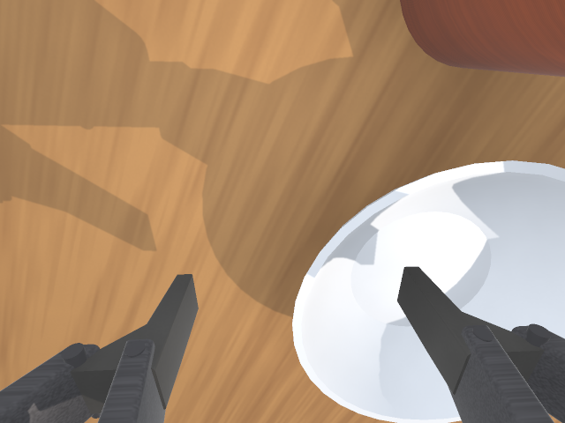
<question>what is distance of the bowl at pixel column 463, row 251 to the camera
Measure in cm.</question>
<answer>11.5 cm</answer>
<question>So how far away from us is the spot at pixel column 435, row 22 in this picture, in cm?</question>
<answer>6.9 cm</answer>
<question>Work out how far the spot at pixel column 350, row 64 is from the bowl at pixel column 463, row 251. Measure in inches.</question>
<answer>3.4 in</answer>
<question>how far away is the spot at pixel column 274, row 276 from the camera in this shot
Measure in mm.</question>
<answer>124 mm</answer>
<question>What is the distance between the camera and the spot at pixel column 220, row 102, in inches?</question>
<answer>3.7 in</answer>
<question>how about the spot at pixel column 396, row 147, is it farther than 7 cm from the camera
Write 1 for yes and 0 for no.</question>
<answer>1</answer>
